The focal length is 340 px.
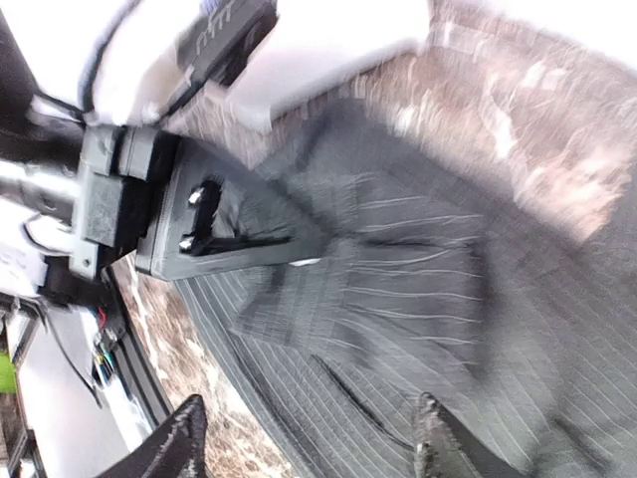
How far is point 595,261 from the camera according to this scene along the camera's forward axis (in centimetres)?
22.8

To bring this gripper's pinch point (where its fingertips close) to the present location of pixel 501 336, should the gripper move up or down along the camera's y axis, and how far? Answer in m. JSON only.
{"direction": "down", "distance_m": 0.030}

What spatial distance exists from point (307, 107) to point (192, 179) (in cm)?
35.4

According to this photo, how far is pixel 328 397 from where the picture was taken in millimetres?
302

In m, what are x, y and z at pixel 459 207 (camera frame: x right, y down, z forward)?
(0.145, -0.031, 0.308)

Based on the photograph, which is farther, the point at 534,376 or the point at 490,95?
the point at 490,95

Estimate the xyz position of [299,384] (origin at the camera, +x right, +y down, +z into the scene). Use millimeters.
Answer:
(-10, 146, 322)

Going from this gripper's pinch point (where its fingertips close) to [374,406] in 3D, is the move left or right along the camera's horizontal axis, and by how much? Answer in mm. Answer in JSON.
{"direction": "right", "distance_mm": 58}

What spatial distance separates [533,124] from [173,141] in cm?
35.2

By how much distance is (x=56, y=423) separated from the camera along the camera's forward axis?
1.625 feet

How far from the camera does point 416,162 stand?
34.6cm

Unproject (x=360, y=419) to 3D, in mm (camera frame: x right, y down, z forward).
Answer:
(47, 164, 279)

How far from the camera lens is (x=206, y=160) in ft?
0.454

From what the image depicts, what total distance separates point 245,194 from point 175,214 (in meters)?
0.032

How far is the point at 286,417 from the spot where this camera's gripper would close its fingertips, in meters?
0.258

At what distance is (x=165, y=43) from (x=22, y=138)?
0.088 m

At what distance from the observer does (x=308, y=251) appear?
0.518 ft

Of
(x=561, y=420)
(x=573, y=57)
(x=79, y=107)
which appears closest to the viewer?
(x=79, y=107)

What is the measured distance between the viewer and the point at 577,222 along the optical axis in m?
0.250

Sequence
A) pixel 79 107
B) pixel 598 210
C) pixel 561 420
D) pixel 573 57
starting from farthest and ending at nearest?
pixel 573 57 → pixel 598 210 → pixel 561 420 → pixel 79 107

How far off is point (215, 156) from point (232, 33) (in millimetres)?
55

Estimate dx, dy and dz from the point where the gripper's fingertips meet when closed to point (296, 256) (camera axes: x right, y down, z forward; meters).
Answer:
(-0.007, -0.044, 0.063)

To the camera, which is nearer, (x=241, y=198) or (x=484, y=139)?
(x=241, y=198)

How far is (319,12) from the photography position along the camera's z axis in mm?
315

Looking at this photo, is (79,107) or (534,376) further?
(534,376)

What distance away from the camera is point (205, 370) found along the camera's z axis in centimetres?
37.9

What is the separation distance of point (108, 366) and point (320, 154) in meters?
0.459
